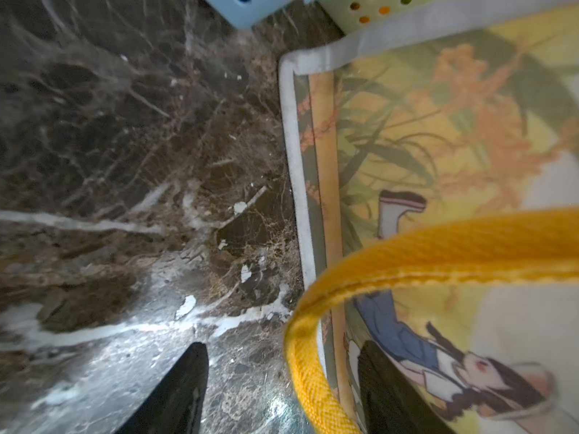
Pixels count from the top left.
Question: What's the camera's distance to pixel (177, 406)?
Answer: The camera is 68 millimetres from pixel (177, 406).

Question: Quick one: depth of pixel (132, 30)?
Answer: Pixel (132, 30) sits about 100 millimetres away.

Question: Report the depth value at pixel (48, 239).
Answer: It's roughly 86 millimetres from the lens.

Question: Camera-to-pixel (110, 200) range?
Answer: Estimated at 99 millimetres.

